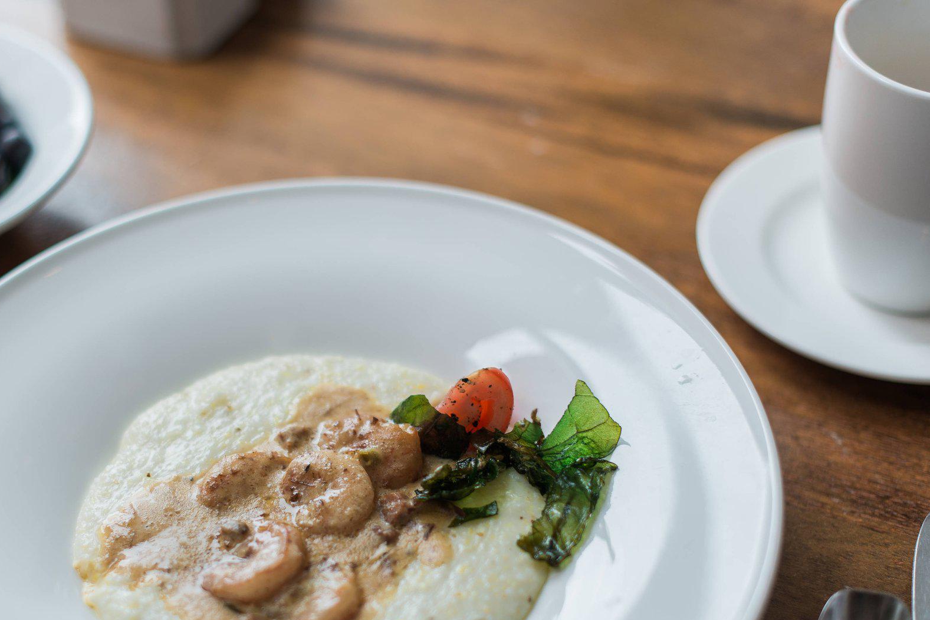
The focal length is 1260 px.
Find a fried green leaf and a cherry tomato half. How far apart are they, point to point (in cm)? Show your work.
Fried green leaf: at (567, 512), depth ≈ 36.5 cm
Cherry tomato half: at (481, 400), depth ≈ 39.0 cm
Difference in the image plane ≈ 4.0 cm
Depth difference = 39.0 - 36.5 = 2.5 cm
Total distance = √(difference in the image plane² + depth difference²) = √(4.0² + 2.5²) = 4.7 cm
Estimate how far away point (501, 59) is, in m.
0.593
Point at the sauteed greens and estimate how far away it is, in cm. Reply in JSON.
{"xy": [532, 458], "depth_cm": 38.1}
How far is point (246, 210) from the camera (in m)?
0.448
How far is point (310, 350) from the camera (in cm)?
43.4
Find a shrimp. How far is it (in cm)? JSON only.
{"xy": [376, 447], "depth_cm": 38.9}
